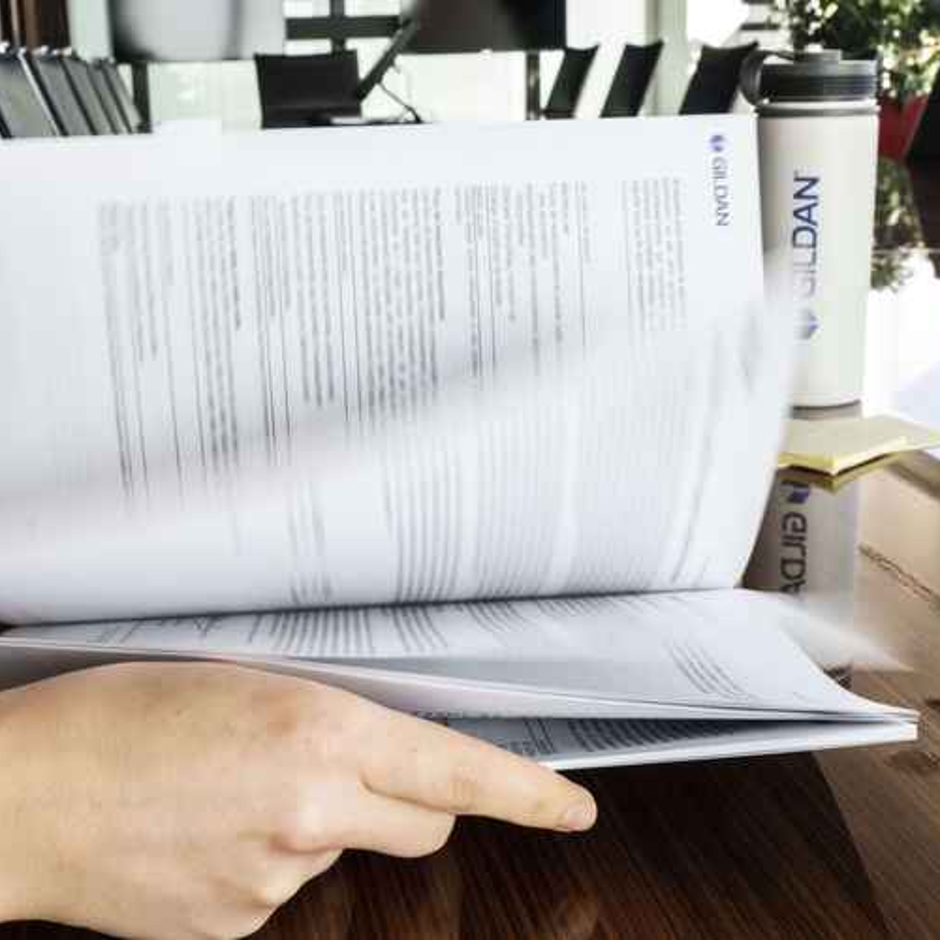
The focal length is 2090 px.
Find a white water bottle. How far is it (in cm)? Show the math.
Location: (820, 207)
Edge pixels: (809, 53), (828, 407)
Apparent size = √((828 − 809)² + (407 − 53)²) = 355 px
Physical size ≈ 23.5 cm
Depth = focal length × physical size ÷ apparent size = 2090 × 23.5 ÷ 355 = 138.4 cm
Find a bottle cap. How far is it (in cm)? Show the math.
Location: (809, 78)
Edge pixels: (741, 76), (878, 78)
Apparent size = √((878 − 741)² + (78 − 76)²) = 137 px
Physical size ≈ 9.0 cm
Depth = focal length × physical size ÷ apparent size = 2090 × 9.0 ÷ 137 = 137.3 cm
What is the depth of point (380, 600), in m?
1.12
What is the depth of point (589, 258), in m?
1.12
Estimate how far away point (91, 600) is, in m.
1.11
